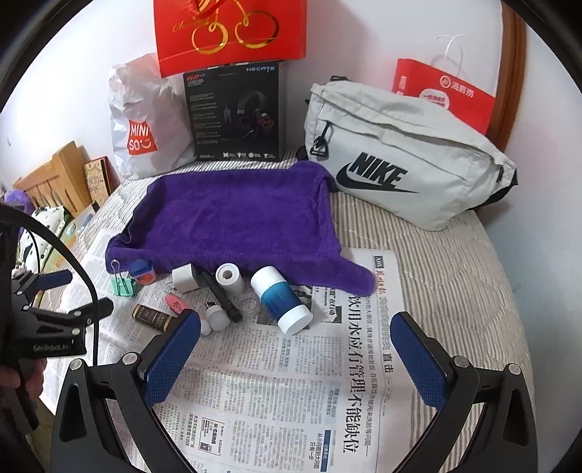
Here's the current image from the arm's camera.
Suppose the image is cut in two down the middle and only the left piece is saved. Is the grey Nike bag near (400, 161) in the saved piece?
no

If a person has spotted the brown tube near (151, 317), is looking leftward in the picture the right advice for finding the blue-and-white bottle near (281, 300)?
no

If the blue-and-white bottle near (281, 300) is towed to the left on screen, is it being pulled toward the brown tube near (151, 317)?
yes

